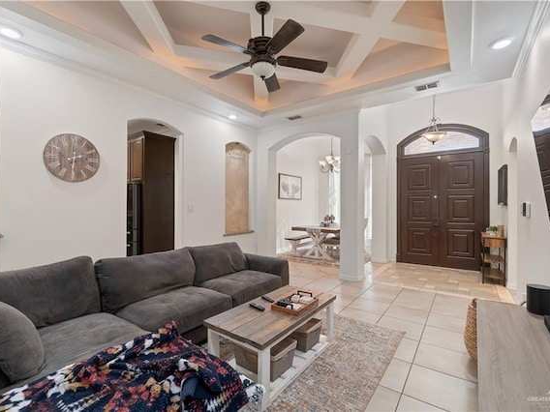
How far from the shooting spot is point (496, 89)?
5.07 m

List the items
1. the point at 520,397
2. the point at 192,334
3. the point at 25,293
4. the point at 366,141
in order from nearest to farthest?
the point at 520,397 → the point at 25,293 → the point at 192,334 → the point at 366,141

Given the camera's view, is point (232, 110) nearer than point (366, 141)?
Yes

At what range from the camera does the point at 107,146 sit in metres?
3.40

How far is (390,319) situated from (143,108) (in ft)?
13.7

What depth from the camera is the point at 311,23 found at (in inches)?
109

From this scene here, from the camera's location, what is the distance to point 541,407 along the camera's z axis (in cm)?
106

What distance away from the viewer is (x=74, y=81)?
3.11 m

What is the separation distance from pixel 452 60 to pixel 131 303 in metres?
4.07

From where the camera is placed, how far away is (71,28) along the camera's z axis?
2637 mm

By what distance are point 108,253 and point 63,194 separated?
869mm

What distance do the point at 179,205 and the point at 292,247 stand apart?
345 cm

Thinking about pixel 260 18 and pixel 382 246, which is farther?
pixel 382 246

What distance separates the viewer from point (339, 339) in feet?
8.57

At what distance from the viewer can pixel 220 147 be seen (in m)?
4.96

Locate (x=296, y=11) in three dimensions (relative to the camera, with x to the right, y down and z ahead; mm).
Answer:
(207, -1849, 2578)

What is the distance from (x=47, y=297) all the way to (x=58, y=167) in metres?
1.68

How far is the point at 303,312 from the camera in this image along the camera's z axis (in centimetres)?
209

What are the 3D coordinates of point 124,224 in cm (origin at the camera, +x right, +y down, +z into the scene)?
(-197, 25, 353)

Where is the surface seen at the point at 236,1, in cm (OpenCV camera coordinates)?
(-35, -185, 246)

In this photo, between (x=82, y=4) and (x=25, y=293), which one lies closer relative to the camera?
(x=25, y=293)

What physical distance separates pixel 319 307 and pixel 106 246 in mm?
2739

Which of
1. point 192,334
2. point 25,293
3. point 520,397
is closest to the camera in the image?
point 520,397
